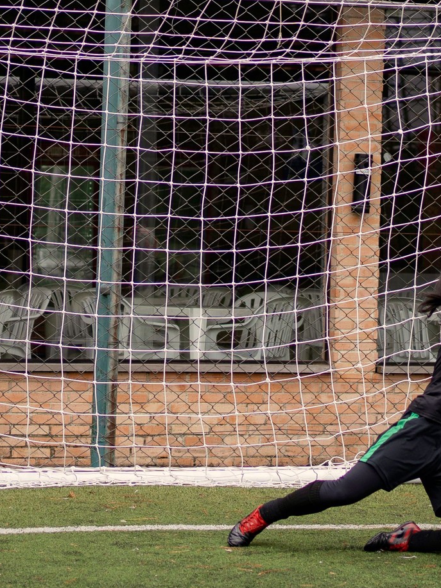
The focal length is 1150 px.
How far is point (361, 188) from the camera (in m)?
6.85
